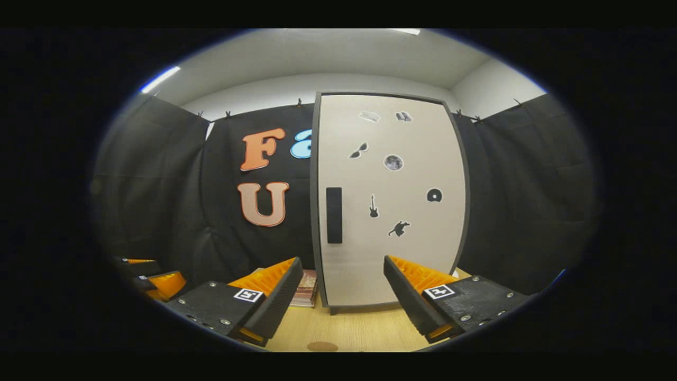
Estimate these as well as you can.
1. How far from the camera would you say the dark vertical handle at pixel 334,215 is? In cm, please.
33.1 centimeters.
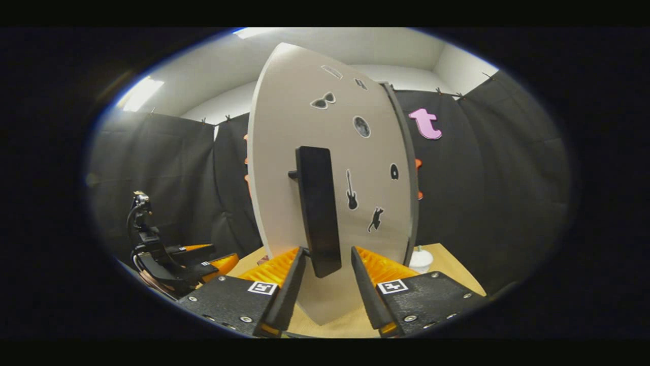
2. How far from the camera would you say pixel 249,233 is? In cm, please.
106.7 centimeters.
